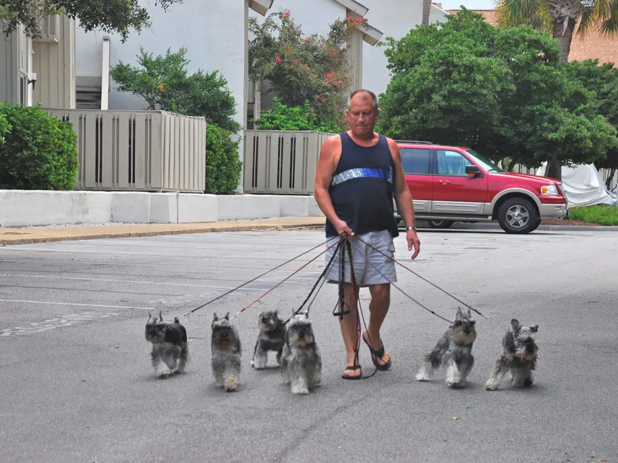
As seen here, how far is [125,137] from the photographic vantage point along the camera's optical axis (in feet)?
77.7

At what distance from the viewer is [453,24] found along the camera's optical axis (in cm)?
3112

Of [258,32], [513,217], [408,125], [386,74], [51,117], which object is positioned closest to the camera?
[51,117]

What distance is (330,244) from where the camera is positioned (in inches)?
267

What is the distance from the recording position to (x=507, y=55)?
2968 cm

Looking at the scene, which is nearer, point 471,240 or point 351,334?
point 351,334

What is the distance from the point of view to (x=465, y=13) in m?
31.3

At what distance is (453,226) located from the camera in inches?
1134

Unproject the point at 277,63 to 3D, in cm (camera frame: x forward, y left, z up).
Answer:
(3379, 104, 557)

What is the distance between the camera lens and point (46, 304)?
992 centimetres

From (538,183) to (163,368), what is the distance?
1924 cm

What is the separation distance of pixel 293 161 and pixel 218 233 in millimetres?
8580

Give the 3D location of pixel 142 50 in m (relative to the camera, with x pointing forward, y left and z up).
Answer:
(29.76, 4.85, 5.27)

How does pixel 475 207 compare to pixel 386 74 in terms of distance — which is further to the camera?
pixel 386 74

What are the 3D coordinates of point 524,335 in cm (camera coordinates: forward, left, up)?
(616, -131, -63)

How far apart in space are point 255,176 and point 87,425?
24.9 m

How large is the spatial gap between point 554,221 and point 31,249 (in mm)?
17648

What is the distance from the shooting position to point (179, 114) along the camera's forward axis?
2706cm

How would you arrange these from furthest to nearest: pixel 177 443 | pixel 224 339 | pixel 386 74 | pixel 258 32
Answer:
pixel 386 74, pixel 258 32, pixel 224 339, pixel 177 443

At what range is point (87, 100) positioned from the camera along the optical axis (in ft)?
101

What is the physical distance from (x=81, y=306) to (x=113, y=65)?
21.4 meters

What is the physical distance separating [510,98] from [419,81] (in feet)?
9.64

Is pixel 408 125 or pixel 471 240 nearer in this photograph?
pixel 471 240
